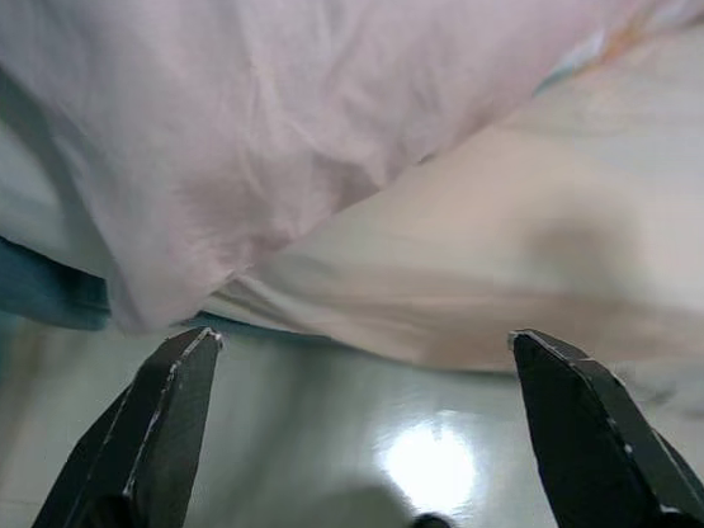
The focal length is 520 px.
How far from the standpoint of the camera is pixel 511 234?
0.338 metres

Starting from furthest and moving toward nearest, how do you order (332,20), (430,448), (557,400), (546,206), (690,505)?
1. (430,448)
2. (546,206)
3. (332,20)
4. (557,400)
5. (690,505)

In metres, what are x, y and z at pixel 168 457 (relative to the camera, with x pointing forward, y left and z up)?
(0.077, 0.028, -0.030)

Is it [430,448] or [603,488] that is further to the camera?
[430,448]

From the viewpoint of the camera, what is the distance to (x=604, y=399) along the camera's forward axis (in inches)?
3.19

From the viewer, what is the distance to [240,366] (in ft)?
2.468

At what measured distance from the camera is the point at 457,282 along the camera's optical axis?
1.118ft

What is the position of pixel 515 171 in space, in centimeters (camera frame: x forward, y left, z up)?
(34.6, -10.7, 6.1)

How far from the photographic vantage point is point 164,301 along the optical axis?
0.246 metres

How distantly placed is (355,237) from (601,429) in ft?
0.818

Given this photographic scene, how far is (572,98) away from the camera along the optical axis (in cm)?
36.7

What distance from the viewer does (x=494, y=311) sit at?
364 millimetres

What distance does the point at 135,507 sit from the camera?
2.63 inches

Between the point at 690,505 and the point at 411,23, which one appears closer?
the point at 690,505

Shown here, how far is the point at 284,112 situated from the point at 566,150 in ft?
0.762

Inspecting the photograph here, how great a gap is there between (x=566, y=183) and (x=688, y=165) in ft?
0.315

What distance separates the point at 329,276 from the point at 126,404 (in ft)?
0.846

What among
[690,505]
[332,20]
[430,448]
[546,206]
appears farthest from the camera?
[430,448]

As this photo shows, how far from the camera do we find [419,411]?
2.436 ft

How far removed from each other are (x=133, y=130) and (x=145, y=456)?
0.147 meters

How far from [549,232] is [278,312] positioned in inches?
7.73

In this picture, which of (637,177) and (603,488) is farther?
(637,177)

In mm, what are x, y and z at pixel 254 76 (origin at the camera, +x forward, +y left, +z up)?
(186, 35, 67)
